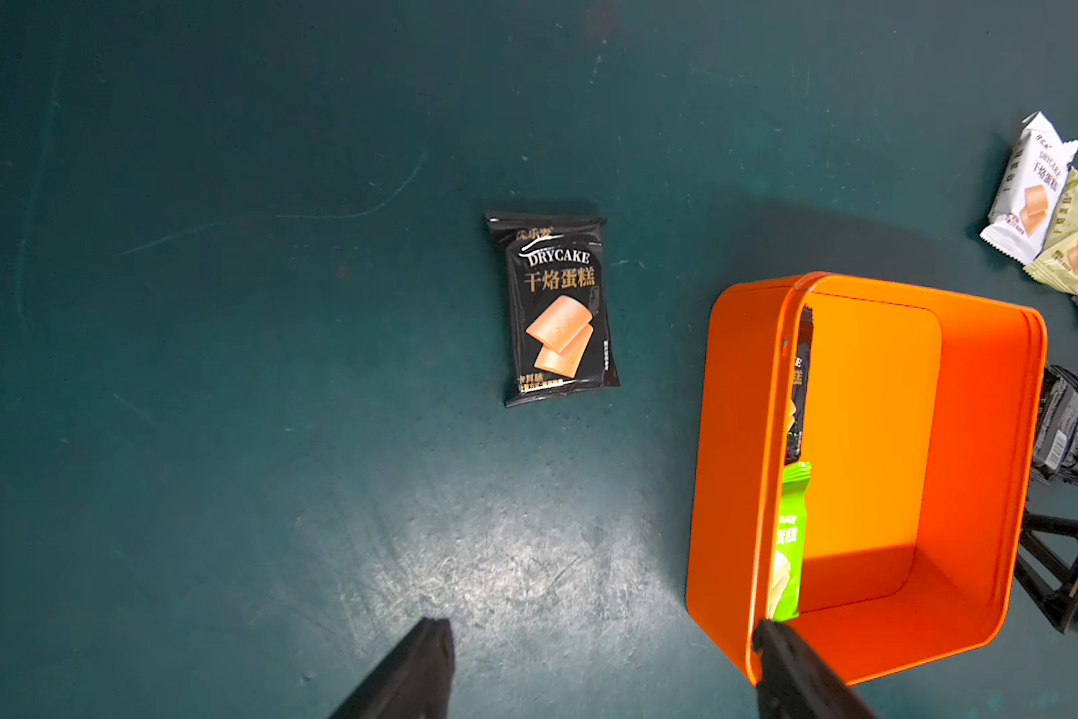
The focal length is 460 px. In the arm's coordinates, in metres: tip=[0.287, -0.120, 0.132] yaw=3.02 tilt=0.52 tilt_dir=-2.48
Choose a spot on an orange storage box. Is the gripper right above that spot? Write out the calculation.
Orange storage box: pixel (729, 456)
Spot straight below the gripper: (506, 486)
Gap right in the image ≈ 0.101 m
Gap up in the image ≈ 0.009 m
Image right, in the arm's axes = (cos(yaw), sin(yaw)) = (cos(3.02), sin(3.02)) = (-0.993, 0.121)
Image up, in the arm's axes = (-sin(yaw), cos(yaw)) = (-0.121, -0.993)
Move = gap right · image right + gap up · image up = 0.101 · (-0.993, 0.121) + 0.009 · (-0.121, -0.993) = (-0.101, 0.003) m
New position = tip + move = (0.287, -0.120) + (-0.101, 0.003) = (0.186, -0.117) m
Distance to move = √((-0.101)² + 0.003²) = 0.101 m
Lined up (within 0.02 m)? 0.101 ≥ 0.02, so no
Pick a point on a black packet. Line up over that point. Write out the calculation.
Black packet: pixel (559, 309)
Spot straight below the gripper: (506, 486)
Gap right in the image ≈ 0.021 m
Gap up in the image ≈ 0.073 m
Image right, in the arm's axes = (cos(yaw), sin(yaw)) = (cos(3.02), sin(3.02)) = (-0.993, 0.121)
Image up, in the arm's axes = (-sin(yaw), cos(yaw)) = (-0.121, -0.993)
Move = gap right · image right + gap up · image up = 0.021 · (-0.993, 0.121) + 0.073 · (-0.121, -0.993) = (-0.030, -0.070) m
New position = tip + move = (0.287, -0.120) + (-0.030, -0.070) = (0.257, -0.190) m
Distance to move = √((-0.030)² + (-0.070)²) = 0.076 m
Already lined up (within 0.02 m)? 0.076 ≥ 0.02, so no
